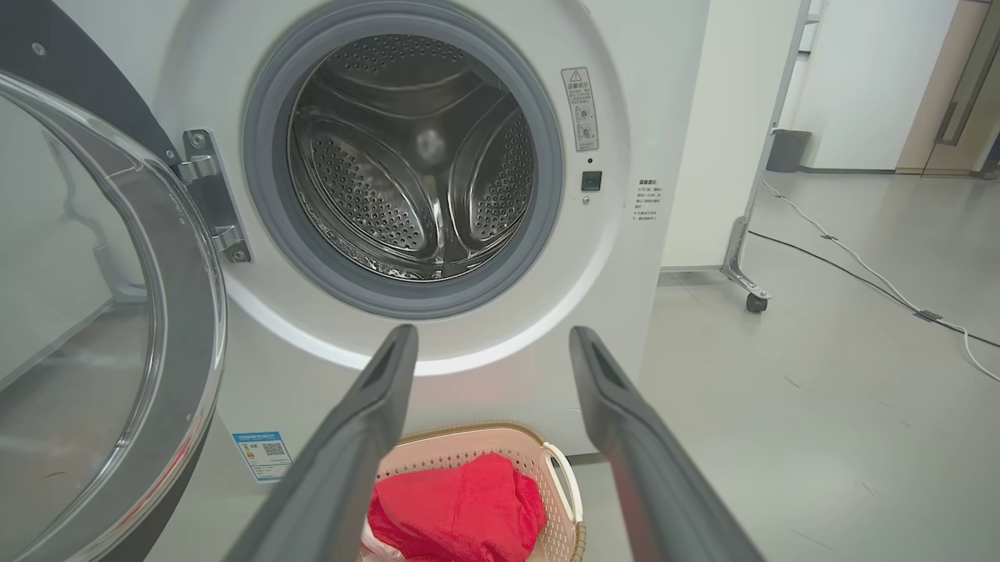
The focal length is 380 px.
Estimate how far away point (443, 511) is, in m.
0.43
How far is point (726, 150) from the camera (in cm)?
99.6
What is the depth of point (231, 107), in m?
0.35
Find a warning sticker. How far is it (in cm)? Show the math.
Location: (578, 108)
Opposite edges: (573, 68), (590, 150)
Apparent span = sqrt((590 - 573)**2 + (150 - 68)**2) = 84 px
True span ~ 7.9 cm
Distance from the camera = focal length * true span / apparent span = 380 * 7.9 / 84 = 35.7 cm
